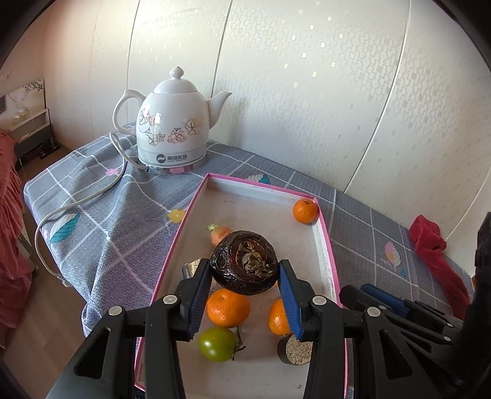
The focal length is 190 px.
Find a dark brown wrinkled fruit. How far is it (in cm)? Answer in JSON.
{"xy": [242, 261], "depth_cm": 10.8}
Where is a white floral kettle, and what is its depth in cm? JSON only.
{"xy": [176, 119], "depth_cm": 27.0}
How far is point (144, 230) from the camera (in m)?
0.216
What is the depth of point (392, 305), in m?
0.112
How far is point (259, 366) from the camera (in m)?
0.135
